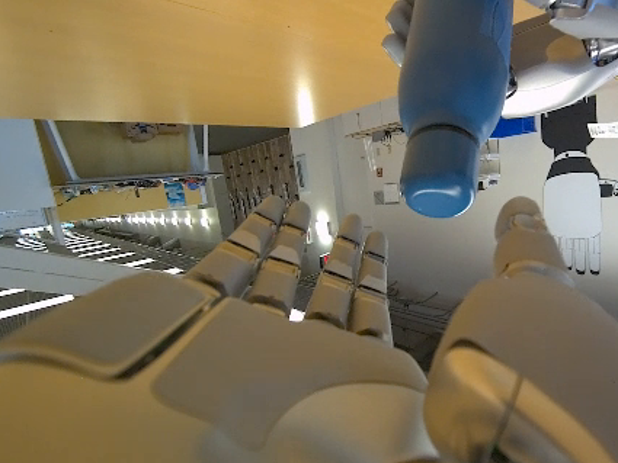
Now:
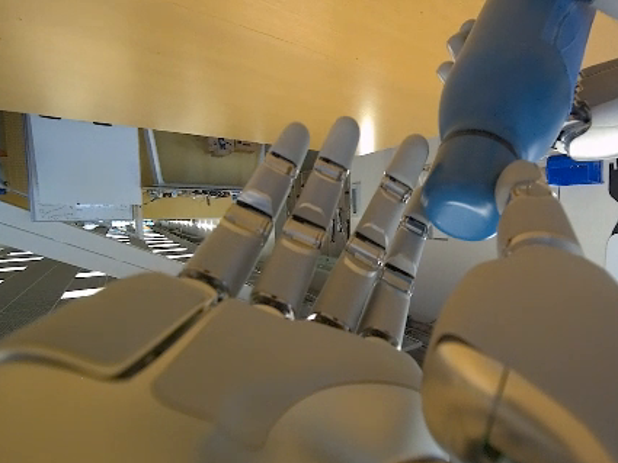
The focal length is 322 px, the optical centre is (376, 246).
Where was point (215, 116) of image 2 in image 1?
[129, 99]
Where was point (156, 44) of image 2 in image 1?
[43, 20]
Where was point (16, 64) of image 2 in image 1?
out of view
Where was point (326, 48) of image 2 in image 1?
[251, 16]
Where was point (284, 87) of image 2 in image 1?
[208, 61]
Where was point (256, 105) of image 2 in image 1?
[178, 83]
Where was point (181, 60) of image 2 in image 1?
[78, 37]
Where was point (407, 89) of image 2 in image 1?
[343, 54]
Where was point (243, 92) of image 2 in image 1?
[161, 69]
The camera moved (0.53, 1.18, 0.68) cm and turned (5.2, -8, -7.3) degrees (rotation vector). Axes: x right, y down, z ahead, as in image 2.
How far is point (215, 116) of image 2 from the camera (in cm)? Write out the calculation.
Same point in image 1: (129, 99)
Lens distortion: small, but non-square pixels can throw off triangulation
Depth ≈ 143.0 cm
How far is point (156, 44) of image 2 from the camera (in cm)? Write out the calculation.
Same point in image 1: (43, 20)
Lens distortion: small, but non-square pixels can throw off triangulation
Depth ≈ 78.2 cm
